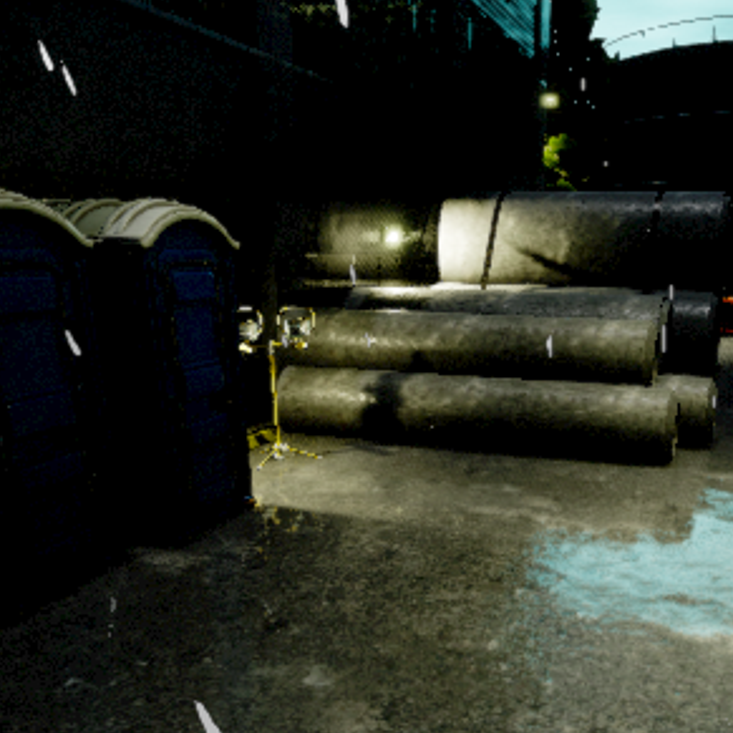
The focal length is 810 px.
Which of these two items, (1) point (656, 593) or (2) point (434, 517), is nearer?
(1) point (656, 593)

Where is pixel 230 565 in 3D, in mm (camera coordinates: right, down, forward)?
(-1177, 1771, 7137)

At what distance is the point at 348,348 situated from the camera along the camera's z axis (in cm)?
1230

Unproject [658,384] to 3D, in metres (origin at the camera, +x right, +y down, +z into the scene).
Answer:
(4.17, 0.25, 11.21)

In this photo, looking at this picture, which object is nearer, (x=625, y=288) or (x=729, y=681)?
(x=729, y=681)

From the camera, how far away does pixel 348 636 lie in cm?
564

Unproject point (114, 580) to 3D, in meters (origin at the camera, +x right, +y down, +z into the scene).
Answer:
(-2.08, 1.82, 6.90)

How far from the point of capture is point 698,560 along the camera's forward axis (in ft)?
22.3

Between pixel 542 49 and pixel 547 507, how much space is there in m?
21.5

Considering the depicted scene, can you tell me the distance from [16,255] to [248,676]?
3.49 metres

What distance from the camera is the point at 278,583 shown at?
6690 millimetres

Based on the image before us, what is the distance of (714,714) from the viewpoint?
14.2 ft

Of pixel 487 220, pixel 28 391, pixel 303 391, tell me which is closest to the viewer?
pixel 28 391

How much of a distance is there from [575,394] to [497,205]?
7.22 m

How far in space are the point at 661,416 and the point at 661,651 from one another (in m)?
5.24

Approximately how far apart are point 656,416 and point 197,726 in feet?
23.9

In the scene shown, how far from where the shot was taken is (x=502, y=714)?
176 inches

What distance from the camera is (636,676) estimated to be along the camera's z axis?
482 centimetres

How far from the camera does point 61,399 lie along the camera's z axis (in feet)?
22.3

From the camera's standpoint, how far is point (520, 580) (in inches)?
256

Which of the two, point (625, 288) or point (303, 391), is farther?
point (625, 288)

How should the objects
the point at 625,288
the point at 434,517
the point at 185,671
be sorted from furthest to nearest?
the point at 625,288 → the point at 434,517 → the point at 185,671

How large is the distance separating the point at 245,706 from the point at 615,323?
25.8 feet
